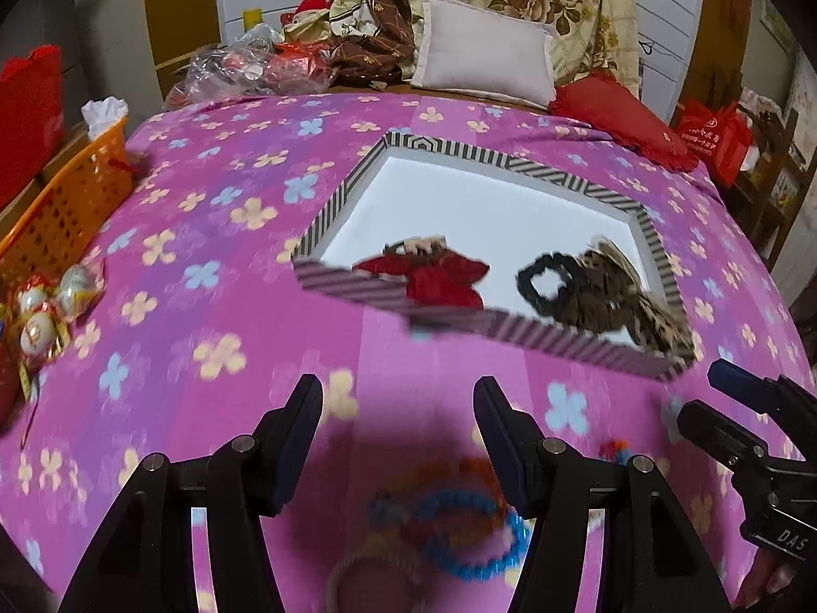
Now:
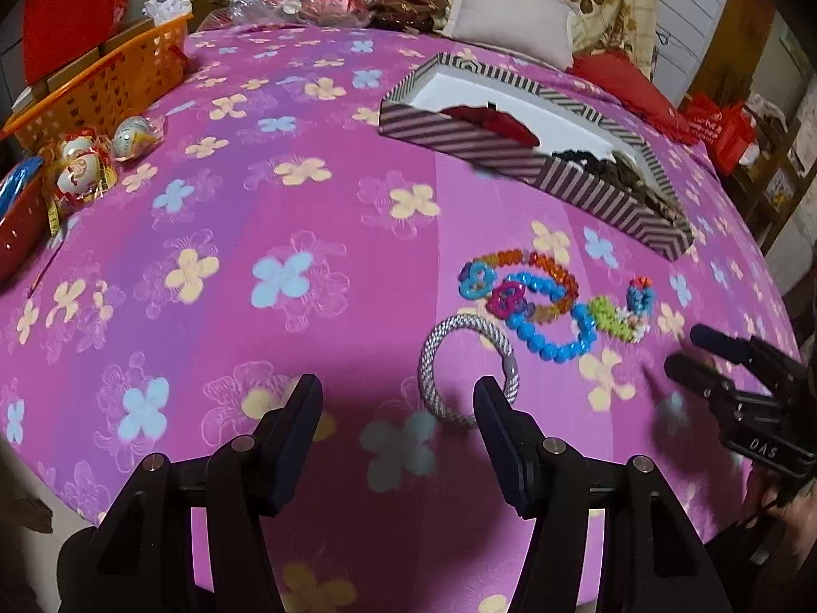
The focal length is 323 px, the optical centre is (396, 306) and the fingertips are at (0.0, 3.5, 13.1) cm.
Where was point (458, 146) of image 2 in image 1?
[388, 303]
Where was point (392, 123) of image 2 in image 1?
[309, 279]
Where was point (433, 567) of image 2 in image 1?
out of view
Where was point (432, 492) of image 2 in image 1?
out of view
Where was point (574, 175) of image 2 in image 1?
[536, 327]
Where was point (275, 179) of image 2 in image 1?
[193, 368]
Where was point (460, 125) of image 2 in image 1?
[384, 282]
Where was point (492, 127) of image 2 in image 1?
[419, 290]
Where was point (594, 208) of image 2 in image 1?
[565, 352]
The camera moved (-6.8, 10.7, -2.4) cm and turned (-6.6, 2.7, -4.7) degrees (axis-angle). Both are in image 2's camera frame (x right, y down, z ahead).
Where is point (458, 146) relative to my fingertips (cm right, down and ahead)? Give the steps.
Same point in image 1: (388, 303)
Lens distortion: too large to triangulate
Estimated depth ~ 24.7 cm
Right of the camera ~ 5.3 cm
Down from the camera ~ -13.7 cm
From the fingertips = (right, down, depth) - fingertips = (5.3, -13.7, 24.7) - (0.0, 3.5, 13.1) = (5.3, -17.2, 11.6) cm
If I closed now, would that point be between the fingertips? no
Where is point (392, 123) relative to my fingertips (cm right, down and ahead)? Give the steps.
Same point in image 1: (309, 279)
Lens distortion: too large to triangulate
Estimated depth ~ 24.9 cm
Right of the camera ~ -0.3 cm
Down from the camera ~ -16.0 cm
From the fingertips = (right, down, depth) - fingertips = (-0.3, -16.0, 24.9) - (0.0, 3.5, 13.1) = (-0.3, -19.5, 11.8) cm
If I closed now, would that point be between the fingertips? no
